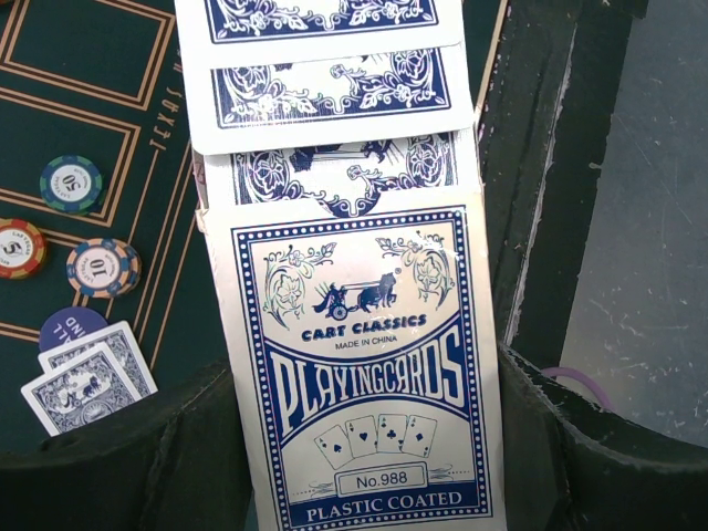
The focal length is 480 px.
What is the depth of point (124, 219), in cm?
34.8
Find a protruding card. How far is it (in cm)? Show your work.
Location: (235, 32)
Opposite edges: (179, 34), (462, 34)
Size in pixels = 462 − 179 = 283 px
Actual size ≈ 6.3 cm
Distance from the camera = focal length × actual size / size in pixels = 480 × 6.3 / 283 = 10.7 cm
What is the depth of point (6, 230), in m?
0.320
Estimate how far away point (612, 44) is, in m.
0.415
